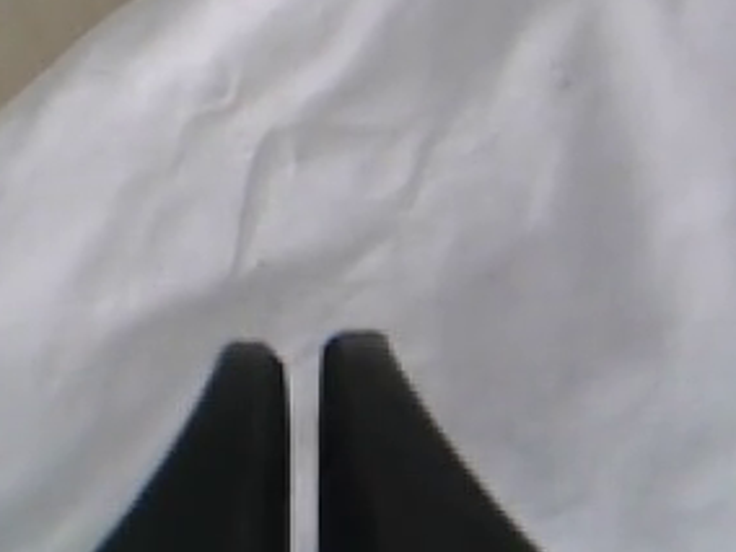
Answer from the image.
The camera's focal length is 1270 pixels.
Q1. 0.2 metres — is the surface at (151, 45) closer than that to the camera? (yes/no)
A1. No.

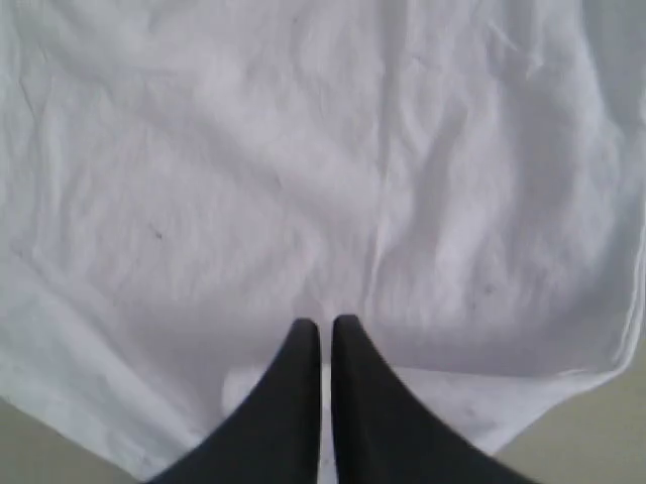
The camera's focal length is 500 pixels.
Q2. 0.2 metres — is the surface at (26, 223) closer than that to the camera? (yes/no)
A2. No.

